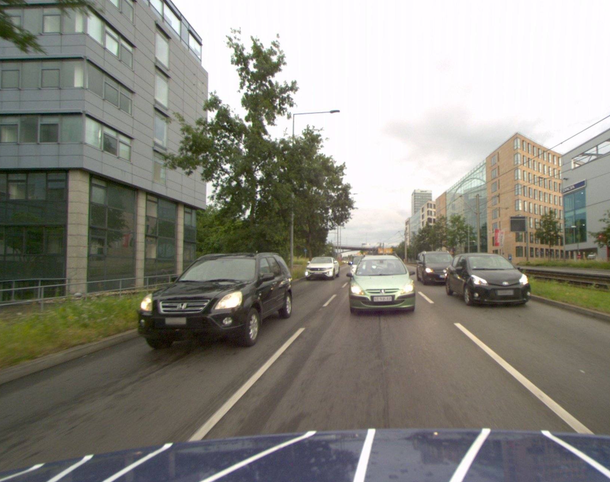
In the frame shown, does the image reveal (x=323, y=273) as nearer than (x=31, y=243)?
Yes

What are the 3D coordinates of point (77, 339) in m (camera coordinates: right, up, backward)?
(-4.11, -1.87, -7.26)

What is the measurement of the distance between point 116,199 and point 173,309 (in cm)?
2426

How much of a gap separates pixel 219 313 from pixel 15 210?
25111 millimetres

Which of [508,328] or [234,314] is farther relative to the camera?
[508,328]

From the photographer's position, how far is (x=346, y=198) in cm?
3328

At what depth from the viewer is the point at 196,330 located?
18.0 feet

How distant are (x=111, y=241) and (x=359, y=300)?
23.1 meters

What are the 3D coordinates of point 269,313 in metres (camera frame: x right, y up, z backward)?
(-0.66, -1.51, -7.26)

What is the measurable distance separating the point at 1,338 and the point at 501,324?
32.0ft

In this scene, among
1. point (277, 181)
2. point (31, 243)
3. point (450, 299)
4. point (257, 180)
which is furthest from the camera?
point (31, 243)

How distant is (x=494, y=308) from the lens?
8.05m

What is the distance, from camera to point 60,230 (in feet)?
81.1

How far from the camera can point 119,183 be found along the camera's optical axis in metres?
27.2

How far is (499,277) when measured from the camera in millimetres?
8291

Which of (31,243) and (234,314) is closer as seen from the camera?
(234,314)

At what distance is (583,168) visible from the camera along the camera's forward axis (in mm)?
46714

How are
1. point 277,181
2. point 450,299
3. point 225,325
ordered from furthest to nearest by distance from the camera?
point 277,181 > point 450,299 > point 225,325

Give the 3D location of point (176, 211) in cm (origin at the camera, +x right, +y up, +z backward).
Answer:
(-1081, 253, -3330)

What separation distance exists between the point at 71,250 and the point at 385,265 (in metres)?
21.4

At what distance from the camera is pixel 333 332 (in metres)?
7.35

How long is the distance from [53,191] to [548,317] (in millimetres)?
31409

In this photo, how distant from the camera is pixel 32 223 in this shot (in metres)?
24.7
